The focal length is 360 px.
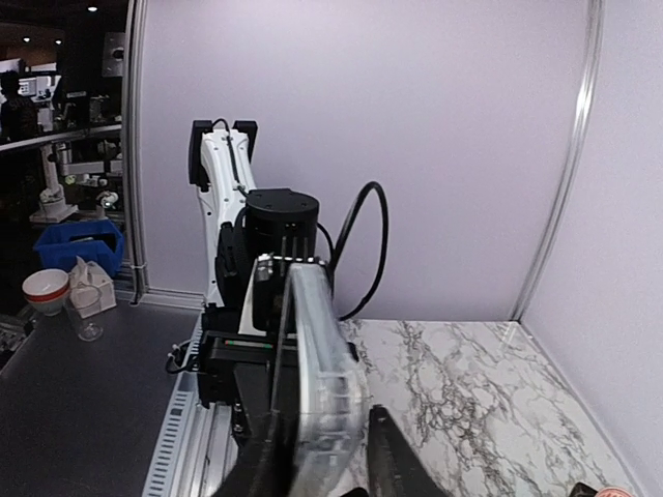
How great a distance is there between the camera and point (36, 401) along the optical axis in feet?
1.45

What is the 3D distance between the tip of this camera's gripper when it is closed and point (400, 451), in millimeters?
32

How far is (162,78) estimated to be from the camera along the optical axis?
24.89 inches

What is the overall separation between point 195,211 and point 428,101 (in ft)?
1.84

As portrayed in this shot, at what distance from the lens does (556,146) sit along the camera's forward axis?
0.75m

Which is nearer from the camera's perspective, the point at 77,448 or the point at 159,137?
the point at 77,448

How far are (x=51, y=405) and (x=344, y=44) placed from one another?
0.87 m

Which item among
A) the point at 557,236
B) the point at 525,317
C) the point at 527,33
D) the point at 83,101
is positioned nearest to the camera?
the point at 527,33

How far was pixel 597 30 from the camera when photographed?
0.60 m

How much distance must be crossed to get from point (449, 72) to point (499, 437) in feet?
2.41

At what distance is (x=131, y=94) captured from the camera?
0.62 m

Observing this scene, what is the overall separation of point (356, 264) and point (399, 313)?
0.19 m

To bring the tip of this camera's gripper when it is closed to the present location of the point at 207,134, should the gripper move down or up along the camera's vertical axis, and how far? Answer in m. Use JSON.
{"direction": "up", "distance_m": 0.200}

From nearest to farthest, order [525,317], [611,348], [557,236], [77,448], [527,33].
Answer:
[77,448] < [611,348] < [527,33] < [557,236] < [525,317]

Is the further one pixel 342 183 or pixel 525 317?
pixel 525 317

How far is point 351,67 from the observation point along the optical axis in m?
0.66

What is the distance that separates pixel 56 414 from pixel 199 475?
275 mm

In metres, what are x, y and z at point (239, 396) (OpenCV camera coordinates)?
(-0.046, 0.083, 0.181)

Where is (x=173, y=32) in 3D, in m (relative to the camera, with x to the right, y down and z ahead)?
(-0.305, -0.435, 0.595)

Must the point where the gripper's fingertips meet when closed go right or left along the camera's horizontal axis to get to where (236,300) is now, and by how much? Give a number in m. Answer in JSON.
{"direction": "left", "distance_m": 0.079}

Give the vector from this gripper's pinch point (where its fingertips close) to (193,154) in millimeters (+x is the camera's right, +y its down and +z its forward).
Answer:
(-187, -182, 384)

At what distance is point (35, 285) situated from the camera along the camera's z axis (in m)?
0.62

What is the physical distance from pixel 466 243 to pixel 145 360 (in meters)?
0.77

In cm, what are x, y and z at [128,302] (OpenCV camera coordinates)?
(-46.0, 13.5, 75.5)

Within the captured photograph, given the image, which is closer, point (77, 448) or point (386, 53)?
point (77, 448)

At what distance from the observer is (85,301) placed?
659mm

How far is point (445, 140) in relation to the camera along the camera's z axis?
2.409ft
